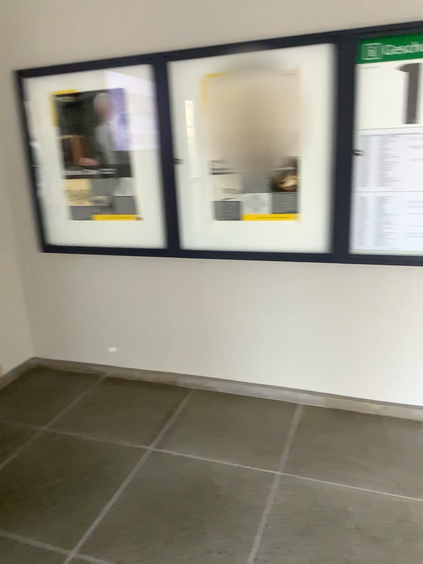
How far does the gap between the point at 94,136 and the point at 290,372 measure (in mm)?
1861

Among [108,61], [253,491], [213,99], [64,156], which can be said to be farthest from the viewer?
[64,156]

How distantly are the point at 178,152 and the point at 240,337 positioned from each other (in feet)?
3.82

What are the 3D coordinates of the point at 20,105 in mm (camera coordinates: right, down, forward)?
(-1209, -1078, 2980)

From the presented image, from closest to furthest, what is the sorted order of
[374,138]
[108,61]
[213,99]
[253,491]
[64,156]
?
[253,491]
[374,138]
[213,99]
[108,61]
[64,156]

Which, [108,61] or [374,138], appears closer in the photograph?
[374,138]

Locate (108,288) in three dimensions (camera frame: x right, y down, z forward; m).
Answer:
(-0.69, 0.09, 3.16)

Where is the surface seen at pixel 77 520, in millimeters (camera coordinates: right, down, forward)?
(-569, 1042, 2006)

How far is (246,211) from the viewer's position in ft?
8.72

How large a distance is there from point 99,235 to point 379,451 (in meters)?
2.08

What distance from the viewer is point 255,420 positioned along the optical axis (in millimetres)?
2660

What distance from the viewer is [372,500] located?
6.66 ft

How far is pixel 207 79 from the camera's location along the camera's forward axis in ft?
8.25

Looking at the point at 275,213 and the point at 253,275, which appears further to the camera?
the point at 253,275

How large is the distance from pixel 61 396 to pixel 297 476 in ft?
5.21

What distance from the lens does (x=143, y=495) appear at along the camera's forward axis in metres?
2.12

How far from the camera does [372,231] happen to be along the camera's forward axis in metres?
2.44

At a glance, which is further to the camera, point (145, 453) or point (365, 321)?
point (365, 321)

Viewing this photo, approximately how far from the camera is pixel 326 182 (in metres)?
2.48

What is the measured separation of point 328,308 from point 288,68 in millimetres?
1296

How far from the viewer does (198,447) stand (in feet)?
8.02

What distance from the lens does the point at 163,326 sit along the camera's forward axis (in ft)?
10.1

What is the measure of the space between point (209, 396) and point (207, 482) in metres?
0.77
